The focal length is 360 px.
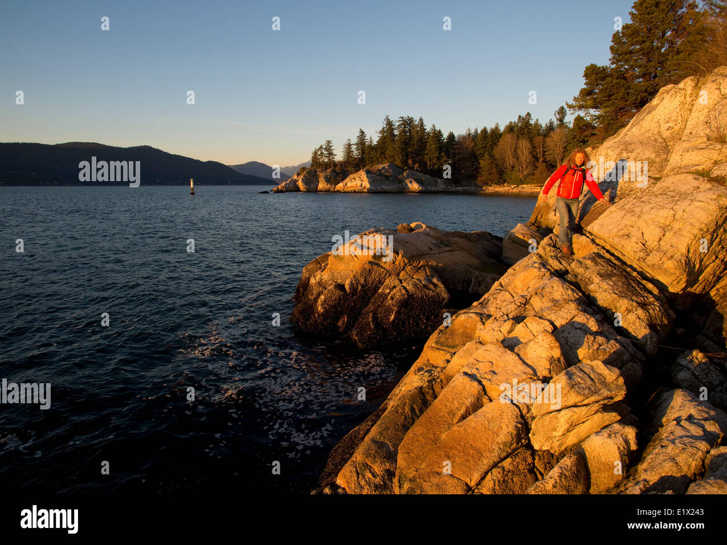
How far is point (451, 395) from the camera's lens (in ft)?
29.4

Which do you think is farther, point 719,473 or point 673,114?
point 673,114

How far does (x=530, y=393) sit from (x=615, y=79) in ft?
164

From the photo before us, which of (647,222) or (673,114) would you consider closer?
(647,222)

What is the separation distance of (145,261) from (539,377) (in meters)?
32.7

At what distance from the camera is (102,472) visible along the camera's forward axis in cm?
1022

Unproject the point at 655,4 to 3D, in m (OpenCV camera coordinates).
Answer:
(30.51, -28.04, 38.22)

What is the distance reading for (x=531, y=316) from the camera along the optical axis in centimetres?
997

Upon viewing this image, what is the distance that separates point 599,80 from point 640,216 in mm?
44133

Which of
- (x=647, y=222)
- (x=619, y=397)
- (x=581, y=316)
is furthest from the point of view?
(x=647, y=222)

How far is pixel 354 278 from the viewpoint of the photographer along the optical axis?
19436 millimetres

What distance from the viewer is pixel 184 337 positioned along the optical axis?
18081 millimetres

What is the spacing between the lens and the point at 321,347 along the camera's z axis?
57.5ft

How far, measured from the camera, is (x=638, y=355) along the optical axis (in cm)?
927

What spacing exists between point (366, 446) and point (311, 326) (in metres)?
10.3

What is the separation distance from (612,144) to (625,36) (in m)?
35.0

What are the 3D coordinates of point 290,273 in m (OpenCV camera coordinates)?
(-5.71, 0.09, 28.67)

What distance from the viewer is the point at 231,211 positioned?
248 ft

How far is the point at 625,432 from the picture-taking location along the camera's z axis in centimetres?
675

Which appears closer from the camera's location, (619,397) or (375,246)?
(619,397)

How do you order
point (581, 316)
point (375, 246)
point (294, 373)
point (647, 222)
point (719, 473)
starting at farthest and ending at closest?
point (375, 246)
point (294, 373)
point (647, 222)
point (581, 316)
point (719, 473)

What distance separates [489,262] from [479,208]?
50244 millimetres

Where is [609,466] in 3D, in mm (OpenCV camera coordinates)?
(4384, 3447, 6506)
